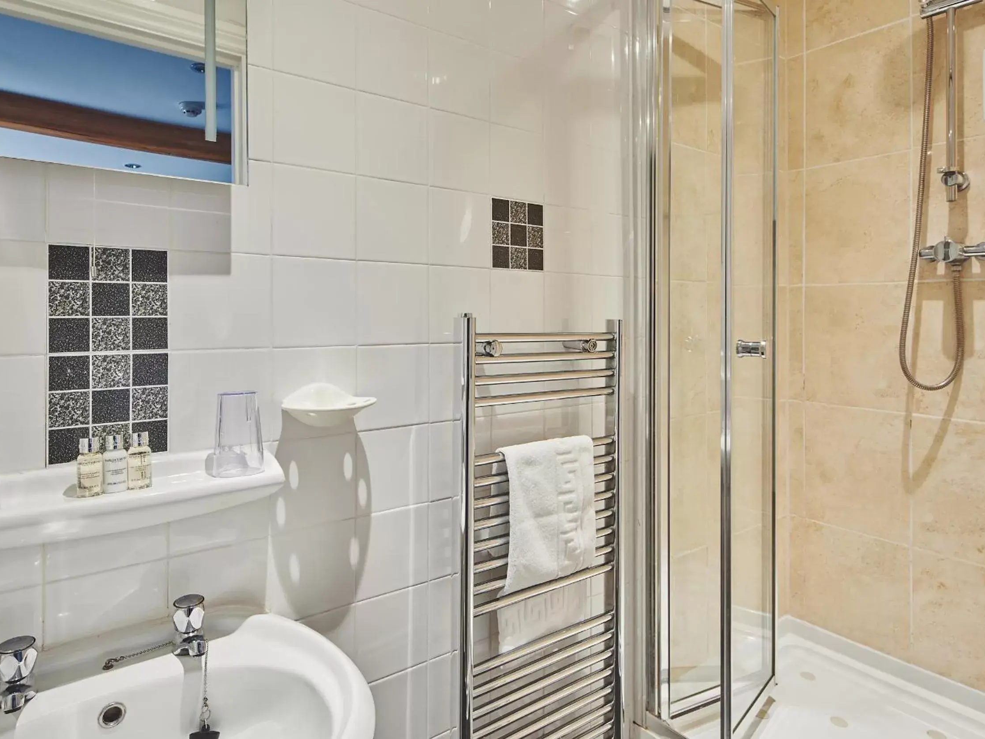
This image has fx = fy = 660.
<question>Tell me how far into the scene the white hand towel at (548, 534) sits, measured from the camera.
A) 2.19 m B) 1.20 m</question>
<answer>B) 1.20 m</answer>
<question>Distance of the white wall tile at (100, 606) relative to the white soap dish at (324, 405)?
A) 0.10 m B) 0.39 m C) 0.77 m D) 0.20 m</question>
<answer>B) 0.39 m</answer>
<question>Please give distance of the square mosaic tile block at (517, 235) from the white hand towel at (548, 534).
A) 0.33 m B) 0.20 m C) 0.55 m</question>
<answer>C) 0.55 m</answer>
